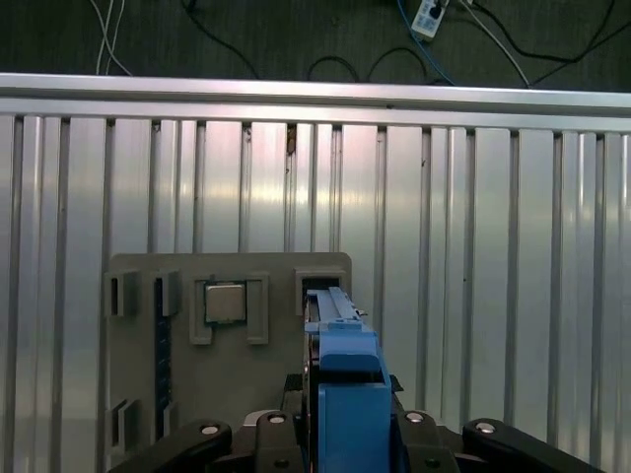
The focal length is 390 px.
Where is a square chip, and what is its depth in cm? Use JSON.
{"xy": [225, 303], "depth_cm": 32.6}
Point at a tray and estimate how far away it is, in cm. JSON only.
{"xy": [247, 384], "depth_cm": 33.4}
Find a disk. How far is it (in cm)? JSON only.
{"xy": [345, 384], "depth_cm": 11.7}
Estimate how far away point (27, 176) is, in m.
0.342
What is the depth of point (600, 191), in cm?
35.4
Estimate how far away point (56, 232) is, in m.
0.342
